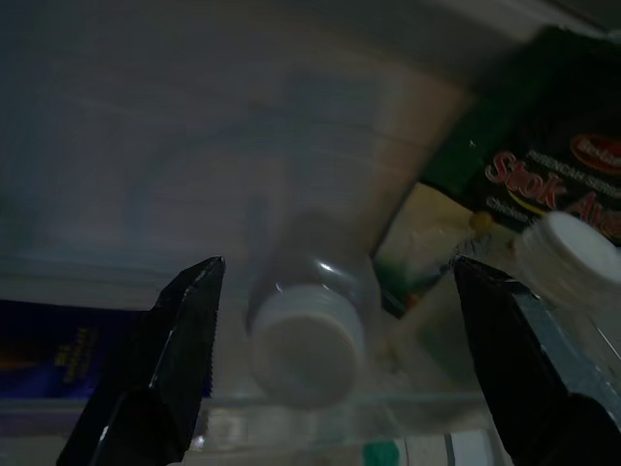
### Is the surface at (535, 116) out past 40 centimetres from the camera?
no

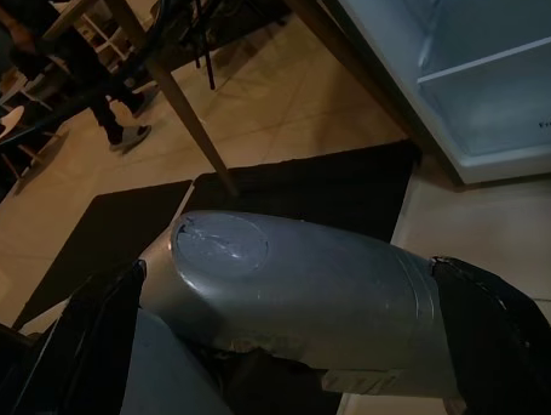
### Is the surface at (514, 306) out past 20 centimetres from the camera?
no

